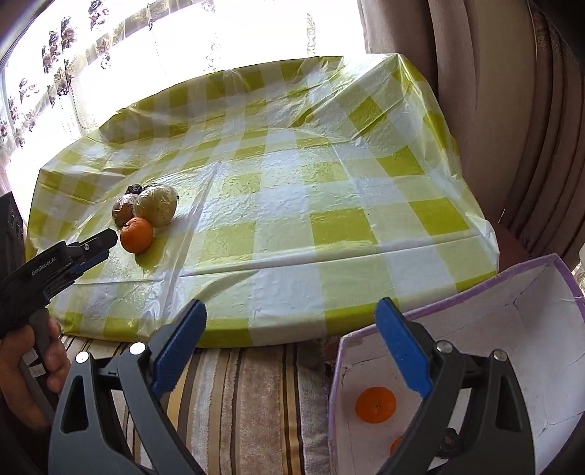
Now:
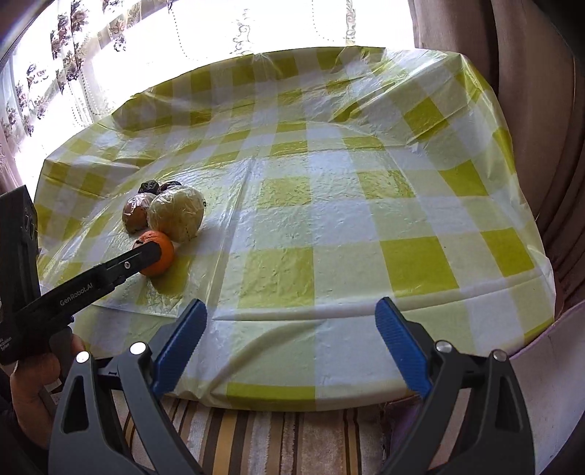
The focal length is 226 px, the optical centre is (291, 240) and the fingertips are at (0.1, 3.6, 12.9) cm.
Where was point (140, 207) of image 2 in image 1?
[127, 204]
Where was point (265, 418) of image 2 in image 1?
[214, 354]
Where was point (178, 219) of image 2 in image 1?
[156, 207]
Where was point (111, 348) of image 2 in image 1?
[99, 312]
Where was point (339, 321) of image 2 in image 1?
[270, 270]
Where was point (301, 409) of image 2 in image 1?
[242, 344]
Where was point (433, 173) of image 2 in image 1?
[371, 161]
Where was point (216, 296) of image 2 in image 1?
[182, 261]
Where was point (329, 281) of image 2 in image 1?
[265, 243]
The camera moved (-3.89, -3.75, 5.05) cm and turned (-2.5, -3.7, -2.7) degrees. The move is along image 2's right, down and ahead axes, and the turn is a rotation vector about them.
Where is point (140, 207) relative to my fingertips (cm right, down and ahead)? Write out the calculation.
Same point in image 1: (127, 204)
Lens distortion: too large to triangulate
Depth ≈ 23.9 cm
Right of the camera ≈ -19.3 cm
Down from the camera ≈ -4.2 cm
From the fingertips = (right, down, depth) − fingertips = (-19.3, -4.2, 23.9) − (0.1, 3.6, 12.9) = (-19.4, -7.8, 11.0) cm
Is that point where the fingertips would close? no
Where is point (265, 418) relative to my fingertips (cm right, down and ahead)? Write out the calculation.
Same point in image 1: (214, 354)
Lens distortion: too large to triangulate
Depth ≈ 11.7 cm
Right of the camera ≈ -1.8 cm
Down from the camera ≈ 12.0 cm
From the fingertips = (right, down, depth) − fingertips = (-1.8, 12.0, 11.7) − (0.1, 3.6, 12.9) = (-1.9, 8.4, -1.2) cm
Is that point where the fingertips would close? no
